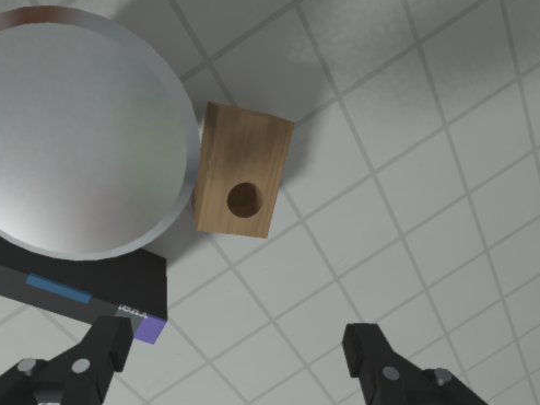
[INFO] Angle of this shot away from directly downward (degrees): 23
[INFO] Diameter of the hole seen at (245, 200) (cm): 1.9
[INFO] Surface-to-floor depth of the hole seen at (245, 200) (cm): 1.9
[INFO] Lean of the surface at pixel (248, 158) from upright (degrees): 90
